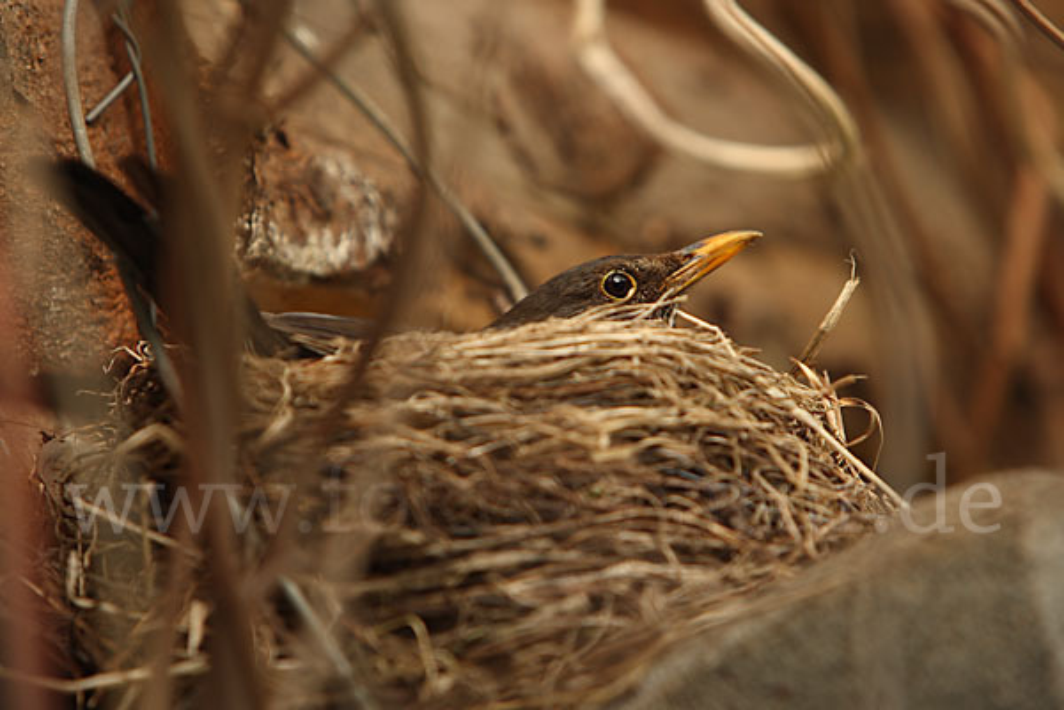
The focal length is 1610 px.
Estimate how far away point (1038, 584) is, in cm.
35.3
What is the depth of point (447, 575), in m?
0.37
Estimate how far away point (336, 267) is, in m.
0.54
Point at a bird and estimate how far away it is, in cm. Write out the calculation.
Pixel: (316, 329)
Edges: (55, 196), (742, 249)
Size in pixels = √((742 − 55)² + (249 − 196)²) = 689 px
Actual size ≈ 20.3 cm
Distance = focal length × actual size ÷ size in pixels = 1610 × 20.3 ÷ 689 = 47.4 cm
